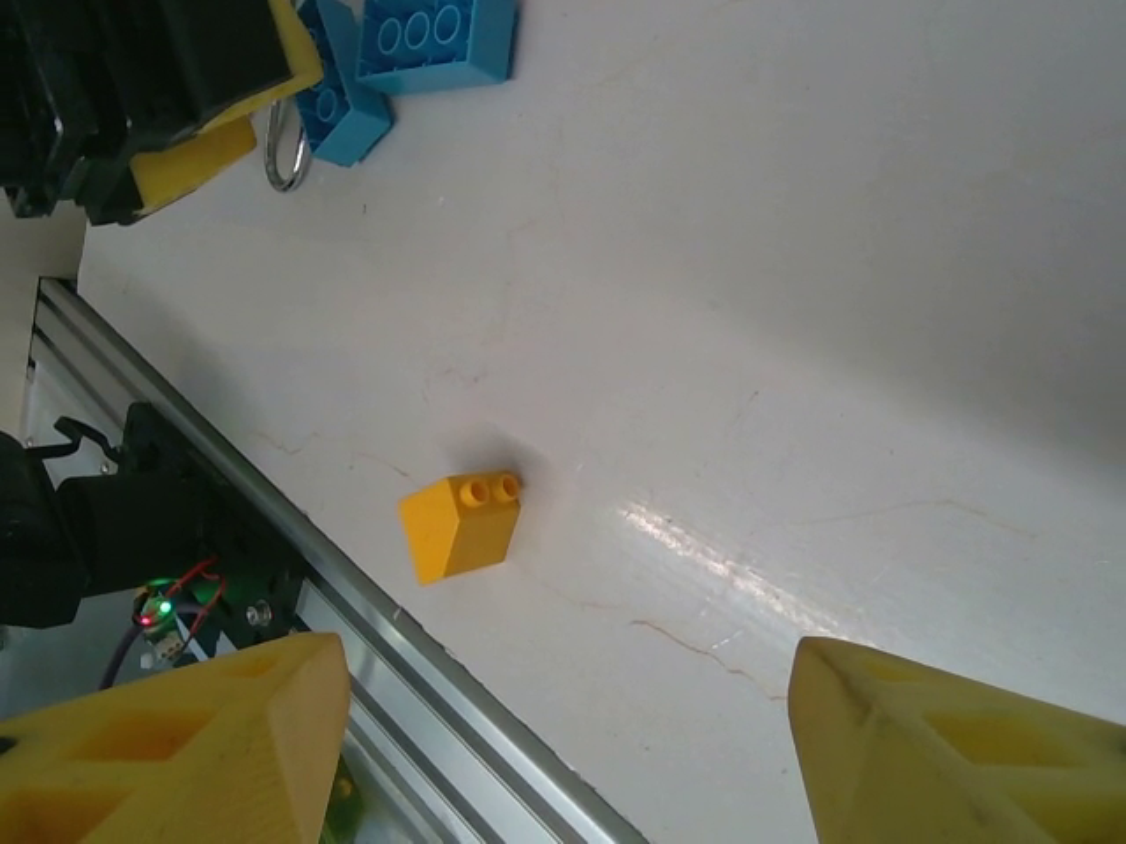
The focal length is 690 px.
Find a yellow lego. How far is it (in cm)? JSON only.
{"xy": [458, 528], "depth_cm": 23.2}
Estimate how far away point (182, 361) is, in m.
0.417
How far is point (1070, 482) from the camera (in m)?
0.155
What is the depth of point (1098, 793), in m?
0.058
